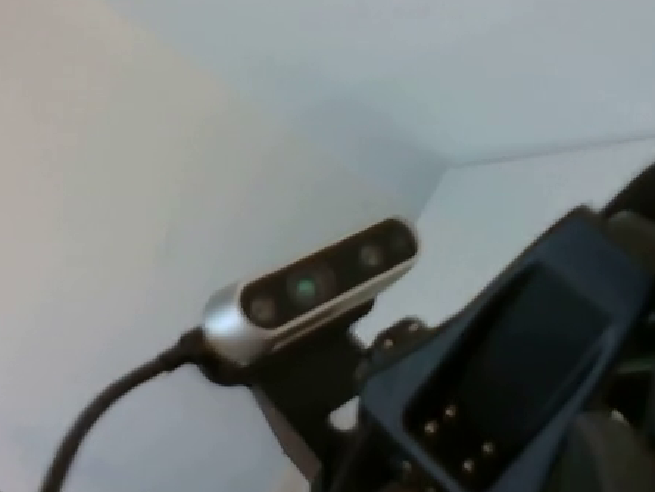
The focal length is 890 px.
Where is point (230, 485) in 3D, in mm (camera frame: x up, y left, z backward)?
(-340, 138, -1274)

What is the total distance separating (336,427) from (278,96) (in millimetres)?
1120

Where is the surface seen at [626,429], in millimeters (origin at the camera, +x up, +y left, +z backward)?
(-22, -36, -109)

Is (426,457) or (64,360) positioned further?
(64,360)

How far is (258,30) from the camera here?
1121mm

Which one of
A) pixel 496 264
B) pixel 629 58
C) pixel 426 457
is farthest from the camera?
pixel 496 264

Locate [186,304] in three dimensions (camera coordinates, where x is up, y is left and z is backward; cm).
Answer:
(-8.1, 19.8, -124.6)

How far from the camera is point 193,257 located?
1.248 m

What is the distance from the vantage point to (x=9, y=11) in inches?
45.46

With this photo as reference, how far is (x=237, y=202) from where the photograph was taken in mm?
1269

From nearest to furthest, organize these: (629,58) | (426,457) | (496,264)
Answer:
(426,457) < (629,58) < (496,264)

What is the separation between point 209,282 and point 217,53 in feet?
1.089

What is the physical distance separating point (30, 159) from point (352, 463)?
1039 millimetres

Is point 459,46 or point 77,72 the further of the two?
point 77,72

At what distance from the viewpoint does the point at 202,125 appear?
1248 mm

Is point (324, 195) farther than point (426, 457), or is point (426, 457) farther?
point (324, 195)

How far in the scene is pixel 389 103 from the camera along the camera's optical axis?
1144 millimetres

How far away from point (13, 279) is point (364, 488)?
1038mm

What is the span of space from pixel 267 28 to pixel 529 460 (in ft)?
3.187

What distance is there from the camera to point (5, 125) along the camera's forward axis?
3.787ft

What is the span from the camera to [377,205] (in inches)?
52.68

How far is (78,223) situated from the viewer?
3.911 feet

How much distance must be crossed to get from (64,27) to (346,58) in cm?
39.1
